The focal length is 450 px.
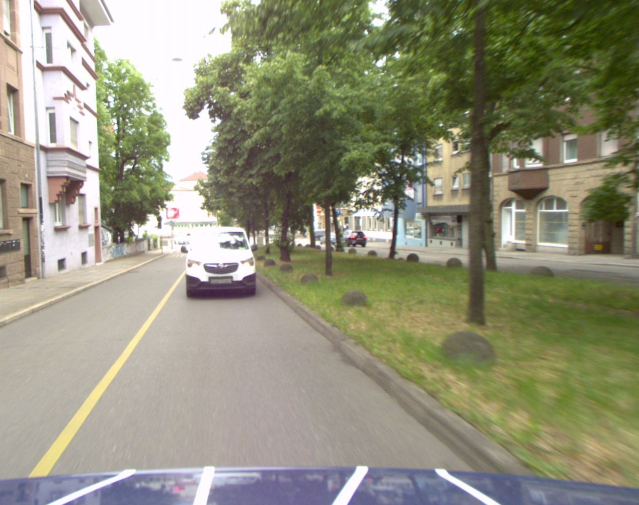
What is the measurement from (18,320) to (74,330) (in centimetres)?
181

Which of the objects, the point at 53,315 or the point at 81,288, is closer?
the point at 53,315

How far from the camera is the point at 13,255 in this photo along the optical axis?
12.8 m

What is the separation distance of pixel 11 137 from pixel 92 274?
768cm

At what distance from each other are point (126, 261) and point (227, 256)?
64.4 feet

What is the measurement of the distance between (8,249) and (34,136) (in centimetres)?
492

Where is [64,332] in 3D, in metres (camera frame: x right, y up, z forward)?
(-4.97, -1.54, 7.58)

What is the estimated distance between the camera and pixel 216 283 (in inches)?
413

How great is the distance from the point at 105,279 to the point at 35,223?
3.45m

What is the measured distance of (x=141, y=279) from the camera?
17.0 meters

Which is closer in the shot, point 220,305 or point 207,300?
point 220,305

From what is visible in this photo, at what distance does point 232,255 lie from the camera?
12095mm

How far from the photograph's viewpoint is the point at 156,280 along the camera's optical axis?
16709mm

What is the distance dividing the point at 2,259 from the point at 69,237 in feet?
22.7

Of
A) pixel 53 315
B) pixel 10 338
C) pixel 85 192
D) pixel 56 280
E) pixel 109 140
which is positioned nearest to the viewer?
pixel 10 338

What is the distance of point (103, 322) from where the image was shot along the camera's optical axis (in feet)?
27.4

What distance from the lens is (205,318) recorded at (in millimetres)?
8847

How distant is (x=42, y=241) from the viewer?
15.2m

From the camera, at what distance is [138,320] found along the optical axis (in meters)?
8.58

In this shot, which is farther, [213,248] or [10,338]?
[213,248]

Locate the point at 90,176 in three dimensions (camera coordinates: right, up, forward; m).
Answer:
(-13.08, 4.17, 22.29)

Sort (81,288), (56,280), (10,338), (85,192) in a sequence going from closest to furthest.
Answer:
1. (10,338)
2. (81,288)
3. (56,280)
4. (85,192)

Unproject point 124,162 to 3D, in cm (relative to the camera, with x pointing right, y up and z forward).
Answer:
(-1723, 758, 3489)
